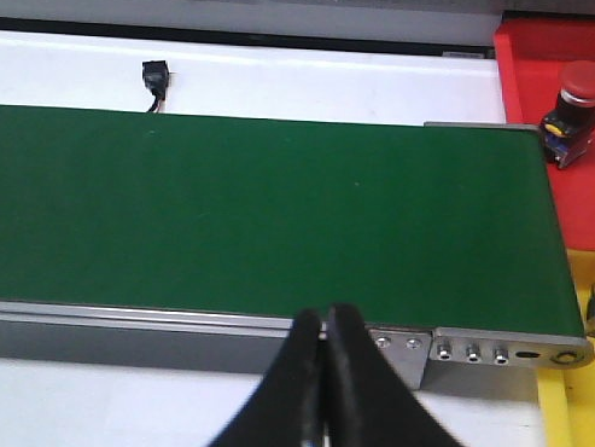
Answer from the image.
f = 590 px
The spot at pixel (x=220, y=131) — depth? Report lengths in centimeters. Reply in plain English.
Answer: Measured from the camera, the spot at pixel (x=220, y=131) is 39.4 cm away.
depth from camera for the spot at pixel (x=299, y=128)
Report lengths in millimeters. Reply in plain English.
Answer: The range from the camera to the spot at pixel (x=299, y=128) is 393 mm.
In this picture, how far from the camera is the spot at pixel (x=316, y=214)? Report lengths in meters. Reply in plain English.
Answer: In camera coordinates, the spot at pixel (x=316, y=214) has a depth of 0.351 m.
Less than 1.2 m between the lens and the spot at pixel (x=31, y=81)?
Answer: yes
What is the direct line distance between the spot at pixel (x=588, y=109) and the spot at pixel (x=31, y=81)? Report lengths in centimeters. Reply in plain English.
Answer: Measured point to point, the spot at pixel (x=588, y=109) and the spot at pixel (x=31, y=81) are 46.3 cm apart.
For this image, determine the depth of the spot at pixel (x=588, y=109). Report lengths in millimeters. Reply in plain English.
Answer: The camera is separated from the spot at pixel (x=588, y=109) by 409 mm.
